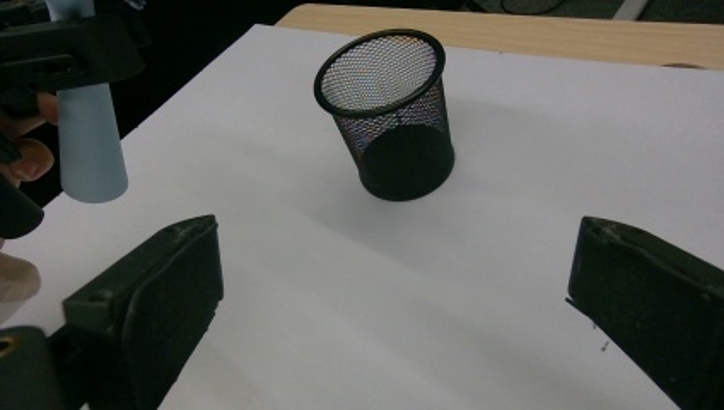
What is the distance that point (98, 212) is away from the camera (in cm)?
41.3

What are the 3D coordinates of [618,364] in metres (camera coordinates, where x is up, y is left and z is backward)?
(-0.085, -0.136, -0.195)

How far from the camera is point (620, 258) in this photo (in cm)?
6.9

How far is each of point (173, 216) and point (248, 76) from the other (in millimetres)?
224

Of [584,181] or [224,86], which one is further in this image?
[224,86]

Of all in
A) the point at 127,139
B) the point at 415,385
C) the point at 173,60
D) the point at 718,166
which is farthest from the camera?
the point at 173,60

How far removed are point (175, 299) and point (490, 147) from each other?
28.2 centimetres

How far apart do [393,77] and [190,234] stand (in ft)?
0.824

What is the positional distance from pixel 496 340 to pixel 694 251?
126 millimetres

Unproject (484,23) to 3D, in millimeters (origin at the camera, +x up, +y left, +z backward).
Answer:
(219, -148, -446)

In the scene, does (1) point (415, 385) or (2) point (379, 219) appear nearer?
(1) point (415, 385)

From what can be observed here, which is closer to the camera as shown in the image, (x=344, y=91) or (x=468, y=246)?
(x=468, y=246)

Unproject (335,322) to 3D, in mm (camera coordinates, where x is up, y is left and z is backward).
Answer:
(-81, 18, -256)

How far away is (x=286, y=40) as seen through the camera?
1.713 ft

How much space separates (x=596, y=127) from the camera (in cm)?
28.4

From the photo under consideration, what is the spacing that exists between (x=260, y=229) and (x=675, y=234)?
0.298 m

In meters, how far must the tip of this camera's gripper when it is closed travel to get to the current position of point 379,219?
0.184

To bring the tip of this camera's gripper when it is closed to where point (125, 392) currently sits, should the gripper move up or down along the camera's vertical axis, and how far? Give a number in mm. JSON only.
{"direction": "down", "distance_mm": 23}

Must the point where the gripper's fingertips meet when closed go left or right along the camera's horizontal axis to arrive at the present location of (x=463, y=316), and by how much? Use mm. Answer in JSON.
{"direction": "right", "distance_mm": 56}

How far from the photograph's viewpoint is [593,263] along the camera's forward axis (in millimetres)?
78

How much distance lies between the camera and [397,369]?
0.743ft

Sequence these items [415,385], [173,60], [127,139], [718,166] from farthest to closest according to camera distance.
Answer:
[173,60]
[127,139]
[718,166]
[415,385]

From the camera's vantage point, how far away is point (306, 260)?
293 mm

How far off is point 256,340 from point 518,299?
18.0 cm

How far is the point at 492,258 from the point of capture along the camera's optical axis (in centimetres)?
24.9

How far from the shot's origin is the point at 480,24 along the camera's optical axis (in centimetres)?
44.5

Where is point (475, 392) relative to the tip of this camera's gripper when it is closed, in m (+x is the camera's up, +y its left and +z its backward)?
(-0.099, -0.055, -0.095)
